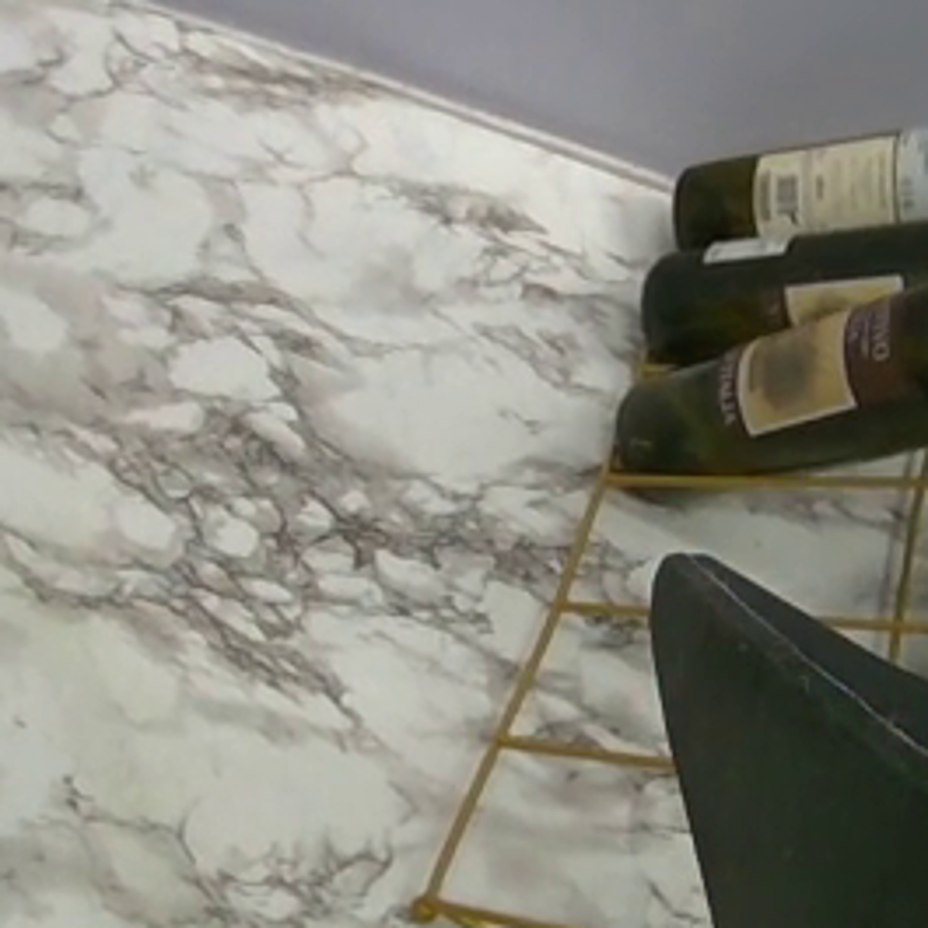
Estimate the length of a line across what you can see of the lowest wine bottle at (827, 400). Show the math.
Real span ≈ 6.8 cm
Edges: (804, 325), (846, 459)
Span in the image = √((846 - 804)² + (459 - 325)²) = 140 px
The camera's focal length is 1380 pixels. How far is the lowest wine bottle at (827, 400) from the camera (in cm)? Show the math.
Depth = focal length · real span / span in the image = 1380 · 6.8 / 140 = 67.0 cm
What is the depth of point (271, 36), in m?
0.877
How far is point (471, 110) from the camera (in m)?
0.893
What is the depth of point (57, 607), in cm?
62.9
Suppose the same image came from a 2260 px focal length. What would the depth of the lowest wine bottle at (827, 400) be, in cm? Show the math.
Depth = focal length · real span / span in the image = 2260 · 6.8 / 140 = 109.8 cm
